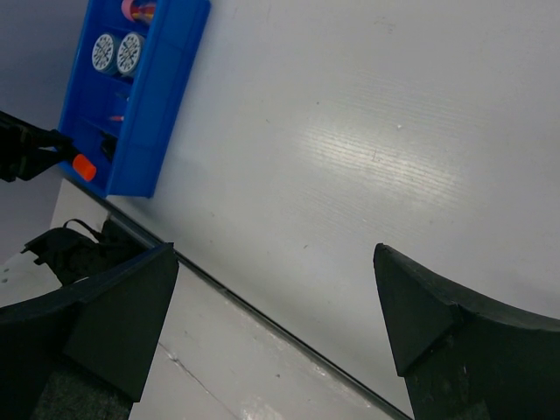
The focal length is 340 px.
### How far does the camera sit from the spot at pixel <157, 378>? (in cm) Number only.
56.9

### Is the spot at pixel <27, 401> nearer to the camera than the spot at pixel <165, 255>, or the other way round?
spot at pixel <27, 401>

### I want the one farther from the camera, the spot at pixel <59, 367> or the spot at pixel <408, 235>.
spot at pixel <408, 235>

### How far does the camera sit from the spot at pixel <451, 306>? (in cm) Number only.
8.0

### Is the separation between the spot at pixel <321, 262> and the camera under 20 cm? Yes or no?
No

